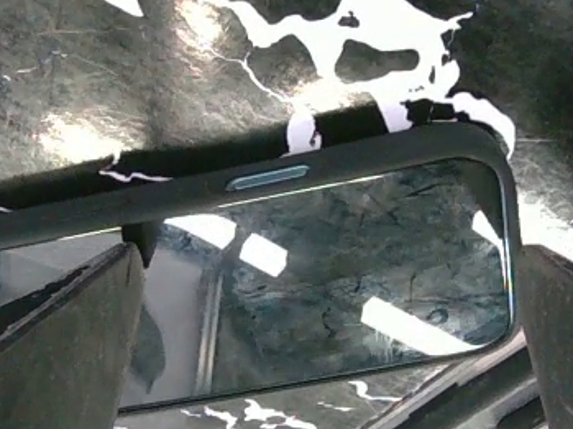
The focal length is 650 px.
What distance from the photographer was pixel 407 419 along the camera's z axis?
23.1cm

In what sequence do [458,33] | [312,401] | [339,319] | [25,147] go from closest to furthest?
1. [458,33]
2. [25,147]
3. [339,319]
4. [312,401]

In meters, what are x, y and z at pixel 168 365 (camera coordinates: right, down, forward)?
(-0.033, 0.042, 0.185)

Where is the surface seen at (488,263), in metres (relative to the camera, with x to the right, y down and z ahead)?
(0.050, 0.012, 0.156)

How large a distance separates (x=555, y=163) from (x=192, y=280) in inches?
3.66

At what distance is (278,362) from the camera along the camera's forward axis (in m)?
0.18

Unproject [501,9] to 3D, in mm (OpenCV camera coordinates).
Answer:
(43, -41, 125)

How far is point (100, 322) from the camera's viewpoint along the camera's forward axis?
12.6 cm

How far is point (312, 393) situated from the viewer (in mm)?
213

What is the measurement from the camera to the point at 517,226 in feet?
0.49

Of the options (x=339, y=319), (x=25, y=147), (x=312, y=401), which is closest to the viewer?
(x=25, y=147)

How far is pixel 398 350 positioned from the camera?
178 mm

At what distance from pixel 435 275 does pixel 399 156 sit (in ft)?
0.12

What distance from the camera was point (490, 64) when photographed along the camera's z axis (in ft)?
0.44

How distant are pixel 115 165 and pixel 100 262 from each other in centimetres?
2.7

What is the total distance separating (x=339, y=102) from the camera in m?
0.14

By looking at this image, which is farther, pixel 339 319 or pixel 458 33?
pixel 339 319

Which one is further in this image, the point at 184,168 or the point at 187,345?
the point at 187,345

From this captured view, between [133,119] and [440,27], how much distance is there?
6.9 centimetres

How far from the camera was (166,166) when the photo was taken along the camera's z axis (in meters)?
0.15

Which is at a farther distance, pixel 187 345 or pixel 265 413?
pixel 265 413
